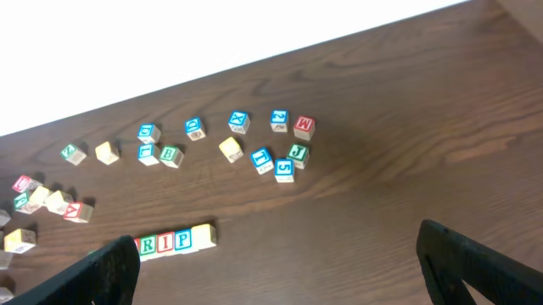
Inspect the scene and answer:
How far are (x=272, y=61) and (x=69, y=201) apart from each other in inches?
19.95

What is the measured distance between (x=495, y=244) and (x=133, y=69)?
71.1 centimetres

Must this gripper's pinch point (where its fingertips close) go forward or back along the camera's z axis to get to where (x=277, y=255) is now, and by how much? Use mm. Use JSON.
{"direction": "forward", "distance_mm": 331}

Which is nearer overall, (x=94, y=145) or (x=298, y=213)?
(x=298, y=213)

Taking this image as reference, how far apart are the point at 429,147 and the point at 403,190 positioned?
0.306 ft

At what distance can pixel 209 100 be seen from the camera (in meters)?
0.602

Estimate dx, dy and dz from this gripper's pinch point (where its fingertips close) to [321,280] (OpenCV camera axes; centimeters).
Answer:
(7.7, 15.4, 30.3)

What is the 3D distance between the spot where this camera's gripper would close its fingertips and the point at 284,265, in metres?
0.352

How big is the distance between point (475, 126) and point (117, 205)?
2.173 feet

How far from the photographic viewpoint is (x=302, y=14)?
55.8 centimetres

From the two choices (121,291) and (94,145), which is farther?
(94,145)

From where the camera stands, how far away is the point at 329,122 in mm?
523

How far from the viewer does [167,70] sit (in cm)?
60.9

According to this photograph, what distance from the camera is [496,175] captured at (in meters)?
0.425

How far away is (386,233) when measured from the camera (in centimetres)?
41.3

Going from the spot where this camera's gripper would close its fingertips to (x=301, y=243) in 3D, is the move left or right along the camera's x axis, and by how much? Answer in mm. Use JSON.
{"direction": "right", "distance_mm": 51}

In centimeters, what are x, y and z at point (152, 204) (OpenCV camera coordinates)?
(-21.6, 9.9, 50.8)

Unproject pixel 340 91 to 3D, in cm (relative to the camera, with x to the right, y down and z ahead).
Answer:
(14.5, -12.1, 55.4)

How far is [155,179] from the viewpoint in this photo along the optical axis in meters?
0.532

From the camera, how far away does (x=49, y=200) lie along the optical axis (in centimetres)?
51.8

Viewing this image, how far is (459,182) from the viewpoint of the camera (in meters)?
0.429

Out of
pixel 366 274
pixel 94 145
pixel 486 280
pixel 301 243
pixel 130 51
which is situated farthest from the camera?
pixel 94 145

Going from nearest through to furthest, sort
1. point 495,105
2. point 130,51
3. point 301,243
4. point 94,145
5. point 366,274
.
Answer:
point 366,274 → point 301,243 → point 495,105 → point 130,51 → point 94,145

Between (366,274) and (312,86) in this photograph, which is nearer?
(366,274)

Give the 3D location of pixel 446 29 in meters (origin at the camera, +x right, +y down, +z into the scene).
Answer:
(0.380, -0.261, 0.582)

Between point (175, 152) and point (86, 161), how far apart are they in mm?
226

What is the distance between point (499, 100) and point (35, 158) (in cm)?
95.7
